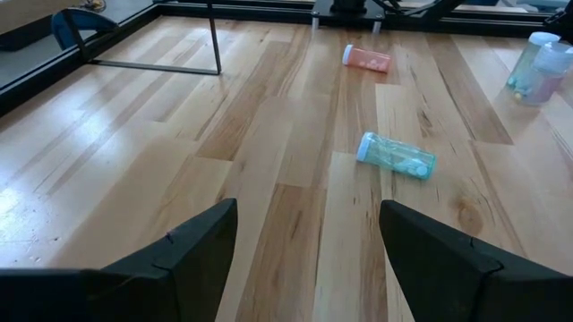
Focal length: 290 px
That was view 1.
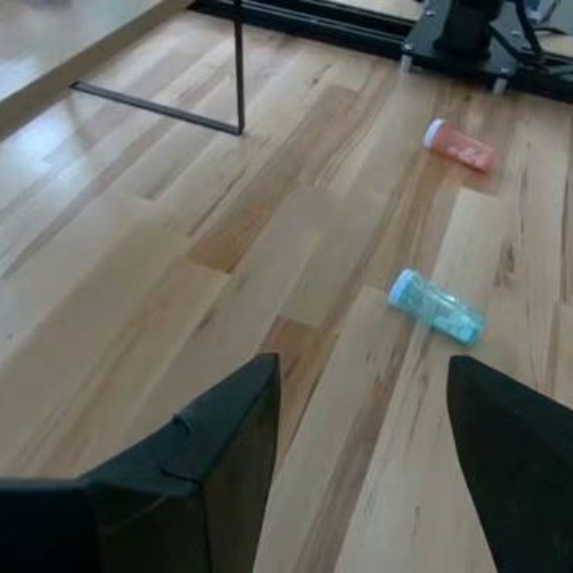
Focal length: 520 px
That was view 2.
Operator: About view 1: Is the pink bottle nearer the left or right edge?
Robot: Right
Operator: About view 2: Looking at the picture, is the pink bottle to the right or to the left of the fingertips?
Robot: Right
